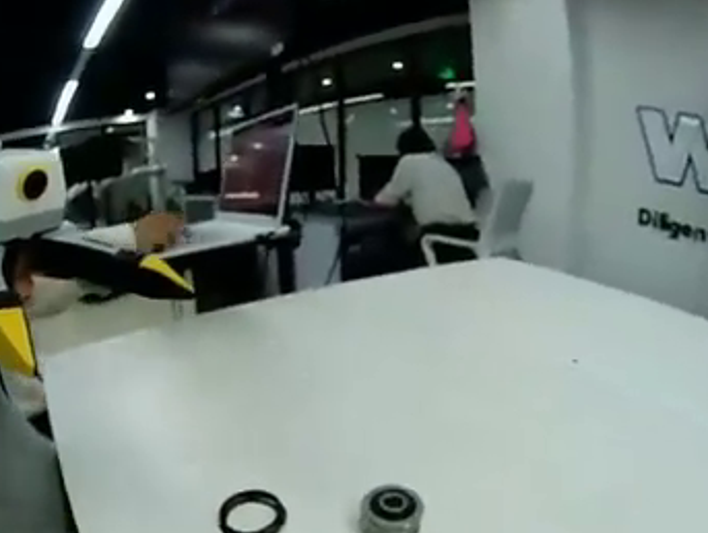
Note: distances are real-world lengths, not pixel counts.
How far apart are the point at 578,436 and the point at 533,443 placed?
0.06 m

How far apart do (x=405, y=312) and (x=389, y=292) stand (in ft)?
0.39

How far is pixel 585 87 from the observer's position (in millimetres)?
2014

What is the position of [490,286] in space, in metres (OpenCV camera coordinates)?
(0.295, 0.034, 0.915)

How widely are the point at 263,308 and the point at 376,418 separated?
367mm

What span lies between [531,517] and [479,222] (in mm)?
2060

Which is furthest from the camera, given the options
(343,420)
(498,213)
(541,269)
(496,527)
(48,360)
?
(498,213)

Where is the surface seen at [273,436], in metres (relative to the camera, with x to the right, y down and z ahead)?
(-0.069, 0.147, 0.352)

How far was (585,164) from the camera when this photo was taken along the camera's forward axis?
2.09m

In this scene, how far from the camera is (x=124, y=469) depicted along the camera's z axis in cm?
29.0

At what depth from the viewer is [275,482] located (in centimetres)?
29.3

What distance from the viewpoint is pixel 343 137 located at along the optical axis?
426.7cm

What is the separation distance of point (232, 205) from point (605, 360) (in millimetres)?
811

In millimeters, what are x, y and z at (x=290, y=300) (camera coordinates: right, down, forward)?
(-111, 59, 750)

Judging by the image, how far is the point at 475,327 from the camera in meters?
0.65

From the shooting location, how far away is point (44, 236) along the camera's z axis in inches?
10.46

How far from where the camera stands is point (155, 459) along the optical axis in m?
0.31

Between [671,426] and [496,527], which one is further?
[671,426]

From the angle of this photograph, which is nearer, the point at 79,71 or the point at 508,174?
the point at 508,174

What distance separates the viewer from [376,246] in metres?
2.33

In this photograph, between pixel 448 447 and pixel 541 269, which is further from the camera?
pixel 541 269

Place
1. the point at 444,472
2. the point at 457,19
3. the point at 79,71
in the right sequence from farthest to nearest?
the point at 79,71 → the point at 457,19 → the point at 444,472

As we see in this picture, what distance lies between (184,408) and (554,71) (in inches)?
94.38
